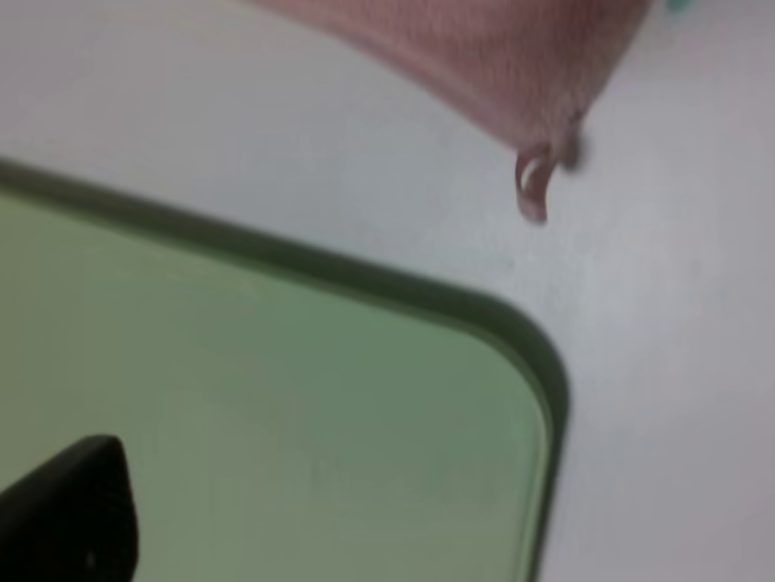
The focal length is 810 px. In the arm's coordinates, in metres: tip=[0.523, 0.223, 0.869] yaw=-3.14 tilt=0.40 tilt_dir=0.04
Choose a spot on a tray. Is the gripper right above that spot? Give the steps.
Tray: at (266, 417)
Going straight down, the gripper lands at: (619, 222)
Offset right in the image ≈ -0.127 m
Offset up in the image ≈ -0.095 m
Image right, in the arm's axes = (cos(yaw), sin(yaw)) = (cos(-3.14), sin(-3.14)) = (-1.000, -0.002)
Image up, in the arm's axes = (-sin(yaw), cos(yaw)) = (0.002, -1.000)
Move = offset right × image right + offset up × image up = -0.127 × (-1.000, -0.002) + (-0.095) × (0.002, -1.000) = (0.127, 0.095) m
Goal = tip + move = (0.523, 0.223) + (0.127, 0.095) = (0.650, 0.318) m
Distance to move = √(0.127² + 0.095²) = 0.159 m
Lined up (within 0.02 m)? 0.159 ≥ 0.02, so no
